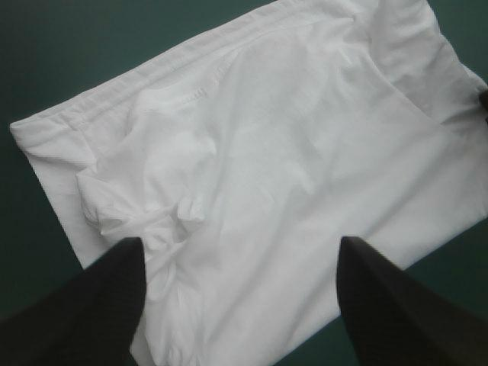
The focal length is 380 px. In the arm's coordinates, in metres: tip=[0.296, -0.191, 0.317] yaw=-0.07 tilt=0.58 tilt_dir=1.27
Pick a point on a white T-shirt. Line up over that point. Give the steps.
White T-shirt: pixel (290, 137)
Spot straight below the gripper: (205, 249)
Error right in the picture: about 0.087 m
Error up in the picture: about 0.110 m
Picture right, in the arm's axes = (cos(yaw), sin(yaw)) = (cos(-0.07), sin(-0.07)) = (0.998, -0.070)
Picture up, in the arm's axes = (-sin(yaw), cos(yaw)) = (0.070, 0.998)
Move = error right * picture right + error up * picture up = 0.087 * (0.998, -0.070) + 0.110 * (0.070, 0.998) = (0.095, 0.104) m
Target = tip + move = (0.296, -0.191) + (0.095, 0.104) = (0.391, -0.087) m
Length of the move = sqrt(0.095^2 + 0.104^2) = 0.141 m
Already lined up (within 0.02 m)? 0.141 >= 0.02, so no
